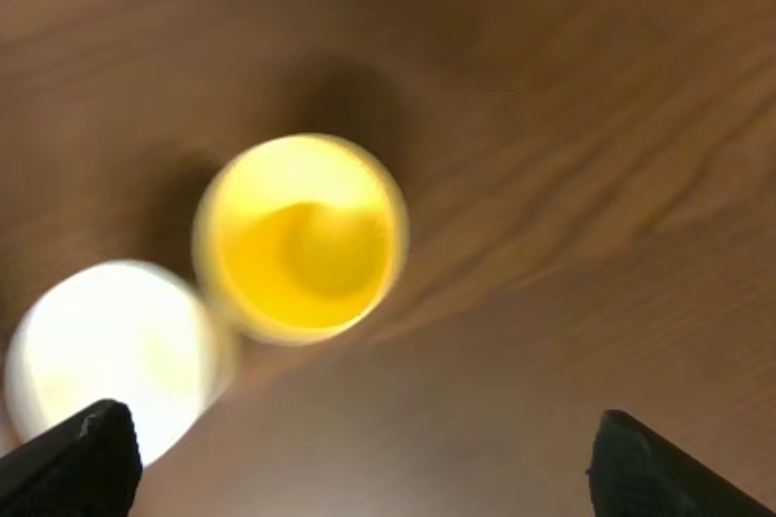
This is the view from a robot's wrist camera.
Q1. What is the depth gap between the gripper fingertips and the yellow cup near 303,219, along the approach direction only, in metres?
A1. 0.215

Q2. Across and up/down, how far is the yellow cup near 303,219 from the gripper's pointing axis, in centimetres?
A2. left by 2.7 / down by 5.5

